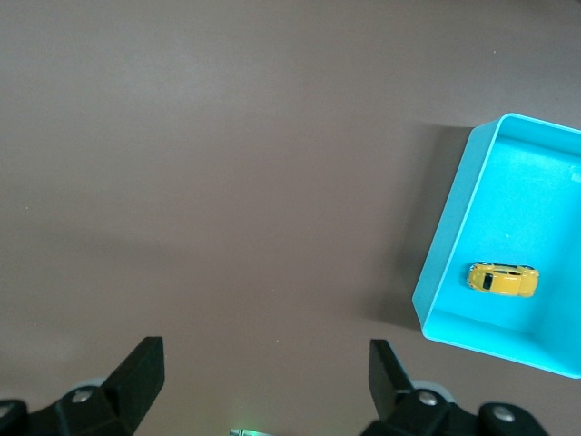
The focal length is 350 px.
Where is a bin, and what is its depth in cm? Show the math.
Pixel: (453, 244)
Endpoints: (491, 355), (554, 124)
Apparent size = sqrt((554 - 491)**2 + (355 - 124)**2) = 239 px
Actual size ~ 31.8 cm
Distance from the camera = focal length * actual size / apparent size = 350 * 31.8 / 239 = 46.6 cm
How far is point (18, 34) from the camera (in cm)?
55.7
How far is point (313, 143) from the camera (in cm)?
55.7
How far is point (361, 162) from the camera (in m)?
0.557
